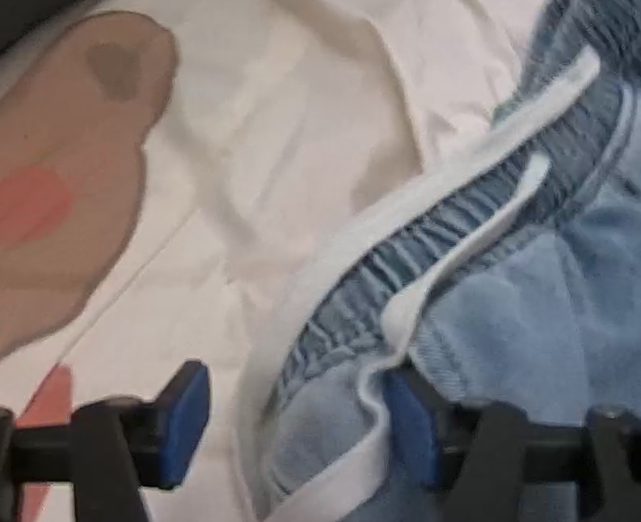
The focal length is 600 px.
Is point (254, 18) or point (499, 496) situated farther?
point (254, 18)

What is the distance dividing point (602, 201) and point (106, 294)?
189 millimetres

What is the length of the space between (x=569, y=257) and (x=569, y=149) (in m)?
0.05

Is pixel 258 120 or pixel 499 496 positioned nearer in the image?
pixel 499 496

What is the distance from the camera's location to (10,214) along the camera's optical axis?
20.5 centimetres

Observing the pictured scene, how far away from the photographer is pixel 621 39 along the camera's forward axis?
24.7 centimetres

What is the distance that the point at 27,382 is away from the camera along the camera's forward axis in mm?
180

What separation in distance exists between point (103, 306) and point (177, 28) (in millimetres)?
133

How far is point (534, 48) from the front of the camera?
266 millimetres

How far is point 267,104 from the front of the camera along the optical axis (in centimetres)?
24.0

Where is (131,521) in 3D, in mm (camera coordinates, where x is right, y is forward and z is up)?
(-22, 64, -31)

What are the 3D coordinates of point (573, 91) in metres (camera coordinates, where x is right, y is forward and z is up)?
(0.108, 0.231, 0.070)

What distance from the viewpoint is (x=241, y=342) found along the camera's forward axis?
0.653ft

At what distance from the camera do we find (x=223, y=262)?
21.1 cm

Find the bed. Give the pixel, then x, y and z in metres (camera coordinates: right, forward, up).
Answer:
(301,83), at (-0.008, 0.246, 0.075)

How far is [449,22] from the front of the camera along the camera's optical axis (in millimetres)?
275

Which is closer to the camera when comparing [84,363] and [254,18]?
[84,363]

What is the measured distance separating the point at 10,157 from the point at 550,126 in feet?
0.71
